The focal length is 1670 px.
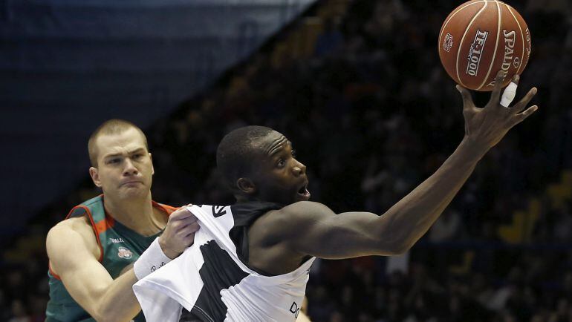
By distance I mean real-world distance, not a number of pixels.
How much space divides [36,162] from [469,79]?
816 inches

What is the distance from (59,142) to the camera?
2712 cm

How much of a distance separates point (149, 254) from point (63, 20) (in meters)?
19.4

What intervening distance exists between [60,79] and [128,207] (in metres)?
17.9

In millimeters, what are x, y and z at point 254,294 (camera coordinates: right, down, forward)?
(-123, 523, 6523)

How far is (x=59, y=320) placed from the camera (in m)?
8.89

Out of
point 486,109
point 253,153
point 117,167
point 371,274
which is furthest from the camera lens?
point 371,274

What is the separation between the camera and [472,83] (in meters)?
6.83

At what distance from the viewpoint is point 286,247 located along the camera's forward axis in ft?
20.7

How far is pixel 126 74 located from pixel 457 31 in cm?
2082

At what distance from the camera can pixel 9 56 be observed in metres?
25.6

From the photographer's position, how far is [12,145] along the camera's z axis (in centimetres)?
2650

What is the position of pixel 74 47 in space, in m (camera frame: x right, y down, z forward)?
(-3.37, -1.81, 26.69)

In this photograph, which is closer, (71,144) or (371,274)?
(371,274)

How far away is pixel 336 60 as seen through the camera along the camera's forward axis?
27297mm

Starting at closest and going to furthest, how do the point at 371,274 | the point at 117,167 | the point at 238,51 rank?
the point at 117,167
the point at 371,274
the point at 238,51

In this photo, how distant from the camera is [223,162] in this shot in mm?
6781

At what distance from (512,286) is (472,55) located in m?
13.3

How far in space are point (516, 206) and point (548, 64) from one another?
2082mm

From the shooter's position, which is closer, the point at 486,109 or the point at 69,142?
the point at 486,109

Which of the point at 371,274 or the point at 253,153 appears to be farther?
the point at 371,274

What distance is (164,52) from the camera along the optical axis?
28062 millimetres

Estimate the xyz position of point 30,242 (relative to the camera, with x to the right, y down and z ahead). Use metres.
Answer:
(-4.13, 1.33, 27.08)
